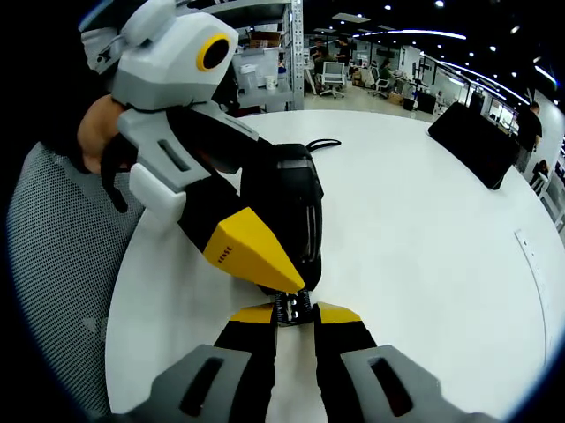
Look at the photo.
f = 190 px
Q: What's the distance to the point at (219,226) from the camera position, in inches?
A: 2.8
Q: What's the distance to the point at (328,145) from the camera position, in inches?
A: 10.9
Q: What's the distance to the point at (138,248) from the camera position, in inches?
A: 6.3
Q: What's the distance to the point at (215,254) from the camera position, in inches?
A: 3.1
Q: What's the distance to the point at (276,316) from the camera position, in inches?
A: 3.8
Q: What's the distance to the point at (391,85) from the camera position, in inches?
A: 133.1
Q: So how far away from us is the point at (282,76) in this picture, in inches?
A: 45.9
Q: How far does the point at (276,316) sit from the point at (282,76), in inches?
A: 62.0
